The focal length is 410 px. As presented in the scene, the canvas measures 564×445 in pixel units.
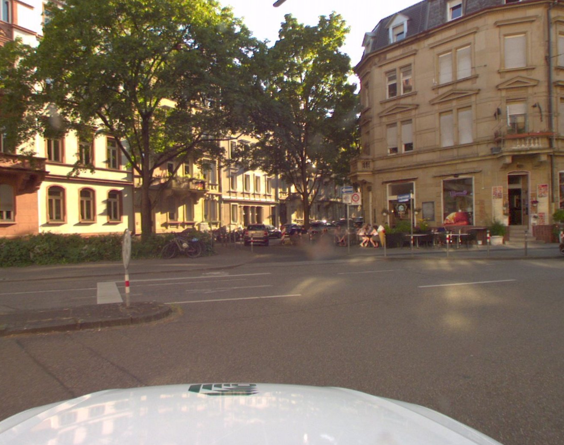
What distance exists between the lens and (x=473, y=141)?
25.1 meters

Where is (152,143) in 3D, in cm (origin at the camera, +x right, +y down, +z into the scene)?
(-847, -507, 2578)

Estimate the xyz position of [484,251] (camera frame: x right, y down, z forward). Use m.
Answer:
(8.80, 1.31, 20.25)

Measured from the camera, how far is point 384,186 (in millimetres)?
28713

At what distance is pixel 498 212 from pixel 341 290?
699 inches

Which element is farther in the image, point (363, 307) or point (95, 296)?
point (95, 296)

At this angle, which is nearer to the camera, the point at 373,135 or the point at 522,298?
the point at 522,298

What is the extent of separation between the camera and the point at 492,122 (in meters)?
24.3

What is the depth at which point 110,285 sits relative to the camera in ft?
35.2

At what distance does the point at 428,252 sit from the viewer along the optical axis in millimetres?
20541

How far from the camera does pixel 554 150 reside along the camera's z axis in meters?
22.8

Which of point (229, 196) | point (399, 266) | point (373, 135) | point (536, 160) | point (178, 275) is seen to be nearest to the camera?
point (178, 275)

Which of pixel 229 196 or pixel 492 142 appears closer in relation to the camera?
pixel 492 142

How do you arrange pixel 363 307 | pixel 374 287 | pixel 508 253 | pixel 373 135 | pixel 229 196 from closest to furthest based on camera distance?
pixel 363 307, pixel 374 287, pixel 508 253, pixel 373 135, pixel 229 196

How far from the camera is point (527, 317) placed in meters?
7.29

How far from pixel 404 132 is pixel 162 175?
18.6 m

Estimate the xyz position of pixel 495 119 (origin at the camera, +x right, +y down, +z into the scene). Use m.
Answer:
(11.05, -5.39, 24.21)

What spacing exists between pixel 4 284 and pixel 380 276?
11.0 metres

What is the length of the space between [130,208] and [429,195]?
67.6 ft

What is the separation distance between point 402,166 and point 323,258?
11.3 m

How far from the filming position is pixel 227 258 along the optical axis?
18.6 meters

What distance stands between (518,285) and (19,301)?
11174mm

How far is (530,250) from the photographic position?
2013 cm
